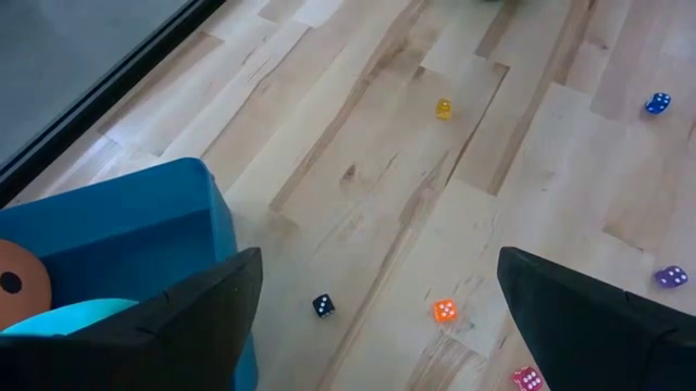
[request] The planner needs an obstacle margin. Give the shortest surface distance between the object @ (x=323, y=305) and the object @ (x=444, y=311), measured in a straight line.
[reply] 77 mm
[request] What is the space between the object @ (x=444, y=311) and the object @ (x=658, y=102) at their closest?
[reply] 275 mm
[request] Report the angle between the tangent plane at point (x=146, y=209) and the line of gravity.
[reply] 20°
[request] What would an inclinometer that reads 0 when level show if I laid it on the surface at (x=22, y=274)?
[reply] 82°
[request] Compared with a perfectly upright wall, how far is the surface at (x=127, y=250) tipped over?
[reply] 89°
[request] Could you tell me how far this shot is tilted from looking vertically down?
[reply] 26°
